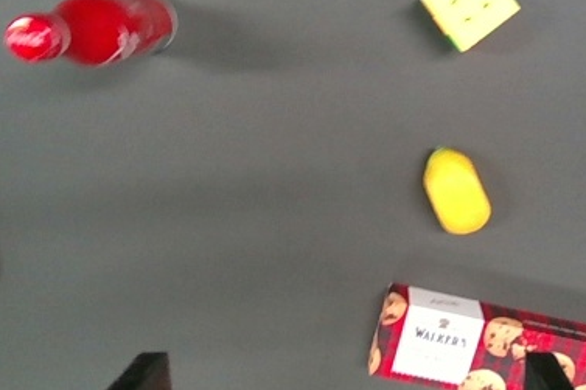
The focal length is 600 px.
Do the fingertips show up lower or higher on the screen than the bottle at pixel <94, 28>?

lower

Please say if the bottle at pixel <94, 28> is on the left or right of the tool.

left

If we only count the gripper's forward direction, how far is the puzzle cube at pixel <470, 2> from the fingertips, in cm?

roughly 34.9 centimeters

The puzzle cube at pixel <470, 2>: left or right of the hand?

right

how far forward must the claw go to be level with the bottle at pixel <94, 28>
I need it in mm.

roughly 272 millimeters

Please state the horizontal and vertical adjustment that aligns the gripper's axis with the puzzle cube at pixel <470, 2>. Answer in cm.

right 8.2 centimeters, up 13.6 centimeters

